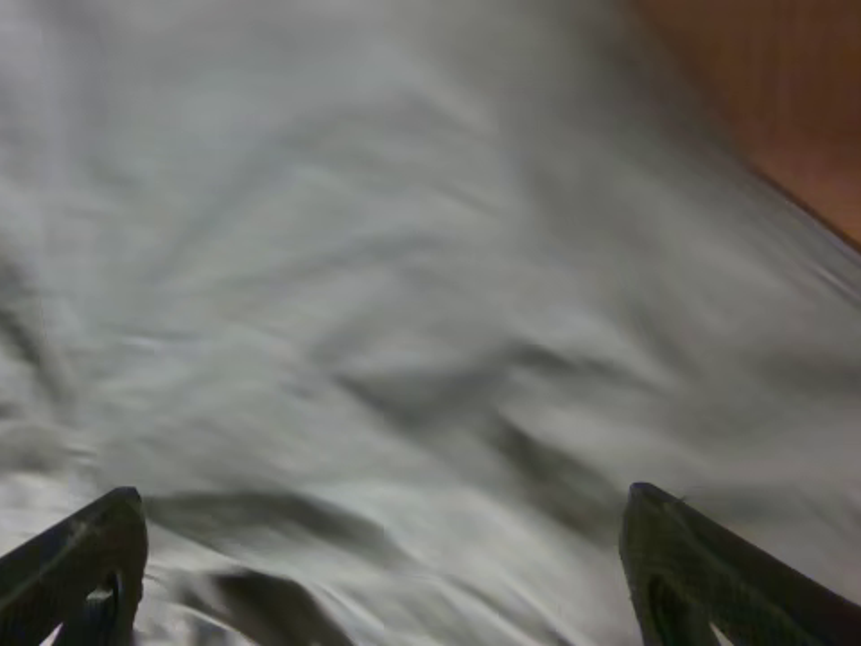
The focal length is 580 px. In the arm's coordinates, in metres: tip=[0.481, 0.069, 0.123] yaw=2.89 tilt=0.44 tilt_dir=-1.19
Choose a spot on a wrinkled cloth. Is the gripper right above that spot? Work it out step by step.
Wrinkled cloth: at (338, 268)
Going straight down, the gripper lands at: (474, 388)
Error right in the picture ≈ -0.054 m
Error up in the picture ≈ 0.045 m
Picture right, in the arm's axes = (cos(yaw), sin(yaw)) = (cos(2.89), sin(2.89)) = (-0.969, 0.249)
Picture up, in the arm's axes = (-sin(yaw), cos(yaw)) = (-0.249, -0.969)
Move = error right × picture right + error up × picture up = -0.054 × (-0.969, 0.249) + 0.045 × (-0.249, -0.969) = (0.041, -0.057) m
Goal = tip + move = (0.481, 0.069) + (0.041, -0.057) = (0.522, 0.012) m
Length of the move = √(0.041² + (-0.057)²) = 0.070 m
Lined up (within 0.02 m)? 0.070 ≥ 0.02, so no
